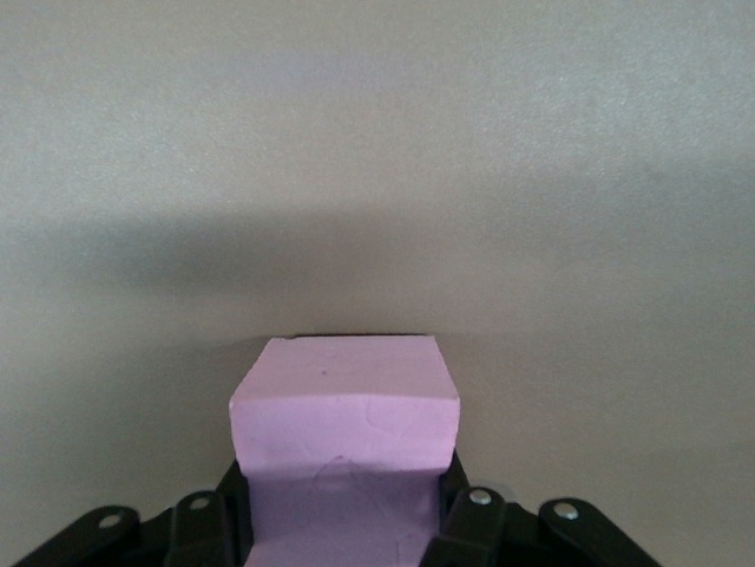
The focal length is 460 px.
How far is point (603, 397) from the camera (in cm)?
18.5
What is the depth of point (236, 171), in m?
0.173
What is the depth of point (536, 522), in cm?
11.0
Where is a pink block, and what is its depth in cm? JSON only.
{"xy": [345, 422], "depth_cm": 11.9}
